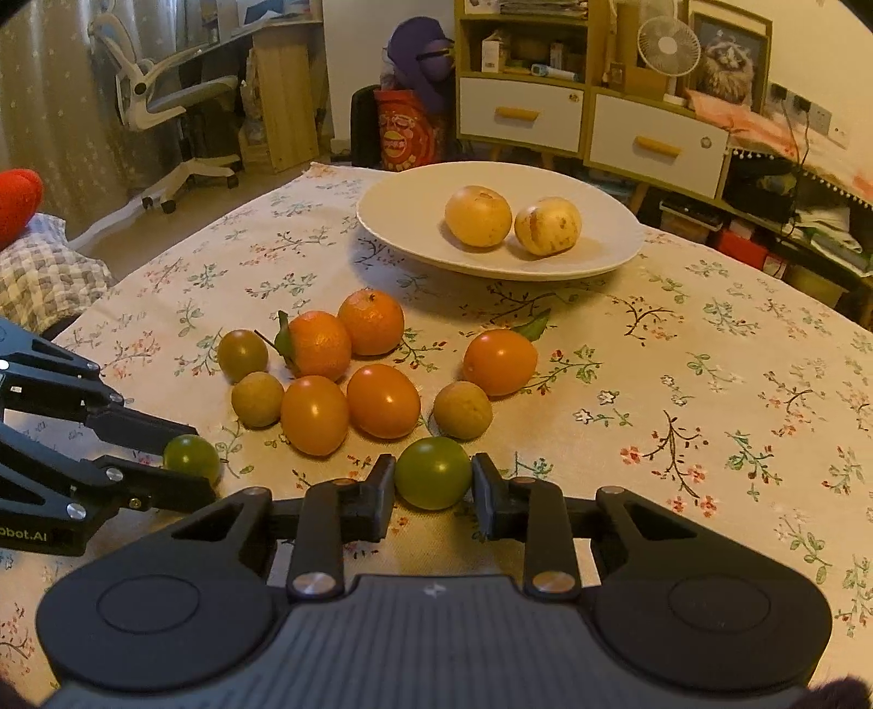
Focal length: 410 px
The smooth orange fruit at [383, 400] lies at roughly 17 centimeters from the camera.
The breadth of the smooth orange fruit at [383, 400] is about 3 centimeters.
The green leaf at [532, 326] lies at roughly 23 centimeters from the camera.
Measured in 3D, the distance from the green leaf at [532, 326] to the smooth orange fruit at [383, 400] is 11 centimeters.
